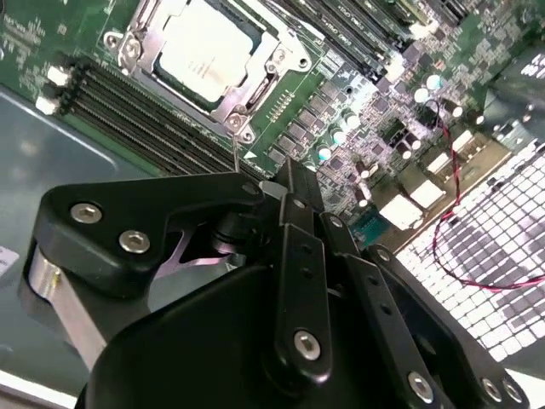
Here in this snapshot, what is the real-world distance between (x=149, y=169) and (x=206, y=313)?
182mm

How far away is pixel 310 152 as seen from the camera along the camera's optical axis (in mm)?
225

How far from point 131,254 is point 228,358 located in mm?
29

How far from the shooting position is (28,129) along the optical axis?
0.660 feet

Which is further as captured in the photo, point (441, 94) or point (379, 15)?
point (441, 94)

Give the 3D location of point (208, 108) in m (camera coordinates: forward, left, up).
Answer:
(0.206, 0.039, 0.057)

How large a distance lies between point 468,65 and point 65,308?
0.746 ft

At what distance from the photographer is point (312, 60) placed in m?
0.20

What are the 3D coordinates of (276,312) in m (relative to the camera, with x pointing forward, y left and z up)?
(0.070, -0.001, -0.023)

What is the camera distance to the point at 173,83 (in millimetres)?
199

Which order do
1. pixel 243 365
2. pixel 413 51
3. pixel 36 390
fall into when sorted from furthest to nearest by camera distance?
pixel 413 51, pixel 36 390, pixel 243 365

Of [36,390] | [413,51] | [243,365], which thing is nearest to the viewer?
[243,365]

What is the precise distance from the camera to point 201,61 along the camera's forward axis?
0.623 ft

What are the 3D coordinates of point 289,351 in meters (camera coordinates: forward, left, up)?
(0.061, -0.003, -0.027)

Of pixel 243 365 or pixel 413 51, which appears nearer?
pixel 243 365

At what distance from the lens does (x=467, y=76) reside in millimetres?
199

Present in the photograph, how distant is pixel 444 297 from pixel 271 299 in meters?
0.13

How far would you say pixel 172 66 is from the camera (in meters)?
0.19

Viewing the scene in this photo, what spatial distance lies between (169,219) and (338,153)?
0.522 ft

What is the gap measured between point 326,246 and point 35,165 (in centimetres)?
19.2

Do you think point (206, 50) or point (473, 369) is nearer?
point (473, 369)

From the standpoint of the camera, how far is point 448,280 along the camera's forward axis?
0.575ft

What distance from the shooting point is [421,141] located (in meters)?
0.22
